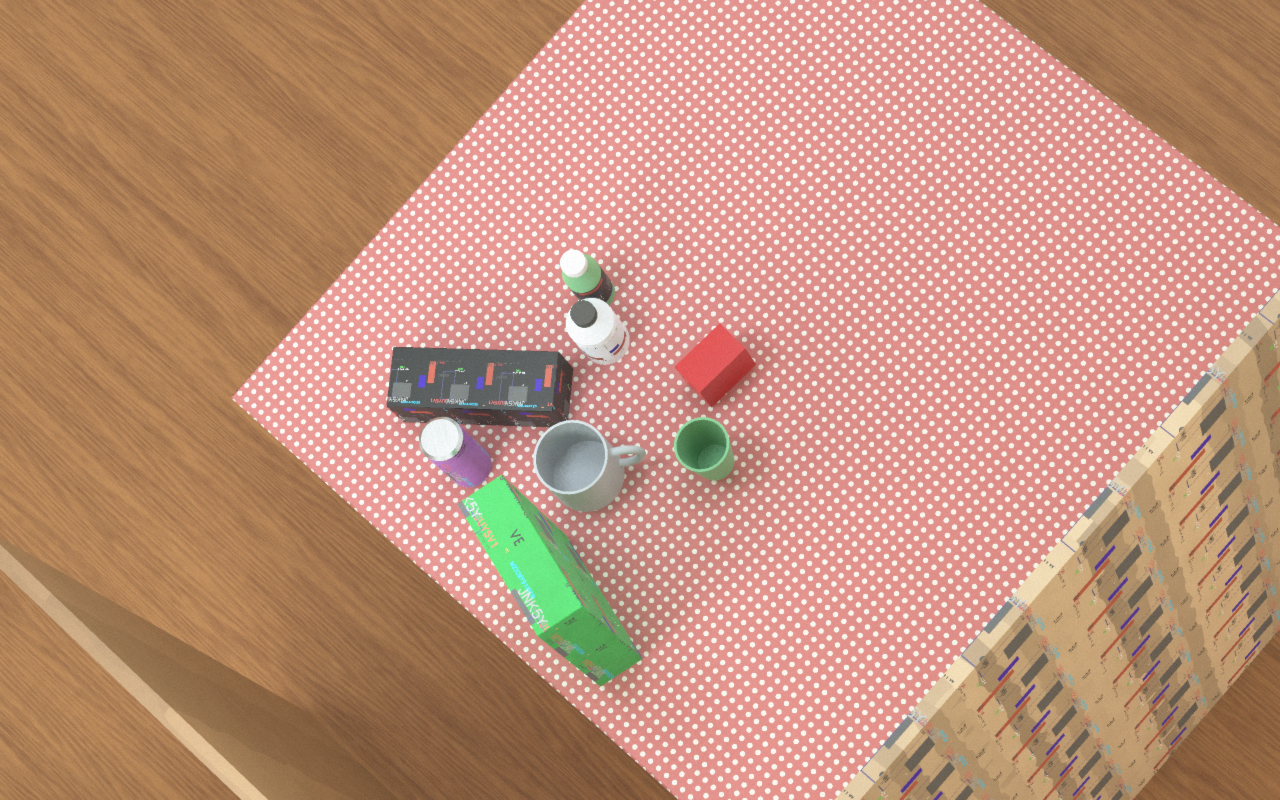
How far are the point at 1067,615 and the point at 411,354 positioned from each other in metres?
0.869

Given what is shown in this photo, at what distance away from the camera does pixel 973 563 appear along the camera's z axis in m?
3.817

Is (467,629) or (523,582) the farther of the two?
(467,629)

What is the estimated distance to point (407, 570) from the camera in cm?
495.0

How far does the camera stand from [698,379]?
3879 millimetres

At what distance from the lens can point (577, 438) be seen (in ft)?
12.940

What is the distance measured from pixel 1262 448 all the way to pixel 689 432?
654 mm

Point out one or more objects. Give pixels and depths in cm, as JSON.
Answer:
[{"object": "bottle", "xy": [586, 277], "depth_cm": 391.1}, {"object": "cup", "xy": [704, 448], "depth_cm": 392.2}]

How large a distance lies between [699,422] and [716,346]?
9.4 cm

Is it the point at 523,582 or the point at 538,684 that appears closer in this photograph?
the point at 523,582

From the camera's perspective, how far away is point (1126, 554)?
361.5 centimetres

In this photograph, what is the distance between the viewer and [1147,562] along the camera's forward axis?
146.45 inches

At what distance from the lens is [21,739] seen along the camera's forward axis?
5015mm

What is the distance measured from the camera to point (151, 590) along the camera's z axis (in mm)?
5033

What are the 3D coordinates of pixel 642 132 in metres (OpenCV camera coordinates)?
(0.003, -0.324, 4.052)

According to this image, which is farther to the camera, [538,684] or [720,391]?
[538,684]

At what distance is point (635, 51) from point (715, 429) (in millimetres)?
515

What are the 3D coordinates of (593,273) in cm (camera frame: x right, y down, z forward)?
(-5.4, -14.8, 391.7)
